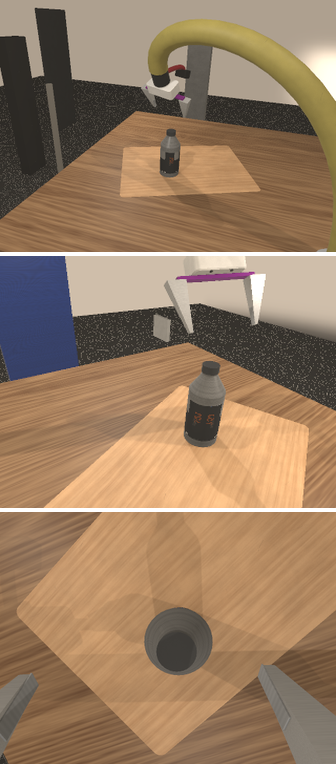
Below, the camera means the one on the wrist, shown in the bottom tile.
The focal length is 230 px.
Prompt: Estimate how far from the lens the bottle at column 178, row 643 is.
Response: It's roughly 16.6 centimetres from the lens.

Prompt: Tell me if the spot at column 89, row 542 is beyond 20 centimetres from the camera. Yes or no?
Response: Yes

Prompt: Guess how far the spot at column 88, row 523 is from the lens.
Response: About 30.9 centimetres from the camera.

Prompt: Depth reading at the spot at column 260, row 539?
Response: About 29.5 centimetres.

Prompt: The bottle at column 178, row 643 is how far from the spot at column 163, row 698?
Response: ~19.0 centimetres

